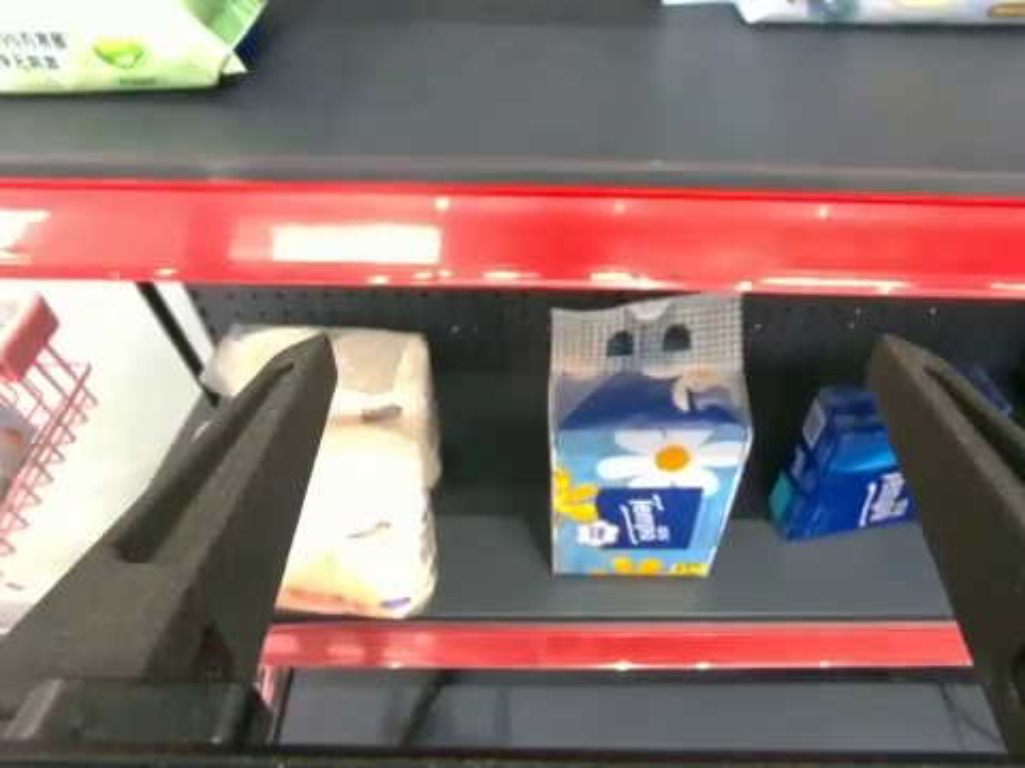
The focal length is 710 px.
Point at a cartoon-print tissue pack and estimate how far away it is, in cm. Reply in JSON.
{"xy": [648, 408], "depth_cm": 47.4}
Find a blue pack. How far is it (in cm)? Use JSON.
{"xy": [838, 493], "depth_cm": 58.1}
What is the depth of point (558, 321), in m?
0.461
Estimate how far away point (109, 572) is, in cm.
7.6
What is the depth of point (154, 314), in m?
0.672
